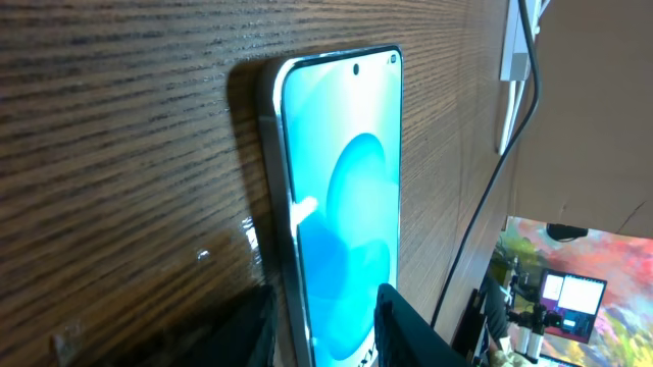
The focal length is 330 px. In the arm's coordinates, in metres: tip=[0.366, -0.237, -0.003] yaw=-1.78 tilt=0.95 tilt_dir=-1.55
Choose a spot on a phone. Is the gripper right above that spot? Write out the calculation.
Phone: pixel (330, 93)
Where the gripper would land: (307, 293)
Offset right in the image ≈ 0.009 m
Offset up in the image ≈ 0.058 m
Image right, in the arm's axes = (cos(yaw), sin(yaw)) = (cos(-1.78), sin(-1.78)) = (-0.208, -0.978)
Image up, in the arm's axes = (-sin(yaw), cos(yaw)) = (0.978, -0.208)
Move = offset right × image right + offset up × image up = 0.009 × (-0.208, -0.978) + 0.058 × (0.978, -0.208) = (0.055, -0.021) m
Target = tip + move = (0.366, -0.237) + (0.055, -0.021) = (0.421, -0.258) m
Length of the move = √(0.055² + (-0.021)²) = 0.059 m
Lined up (within 0.02 m)? 0.059 ≥ 0.02, so no
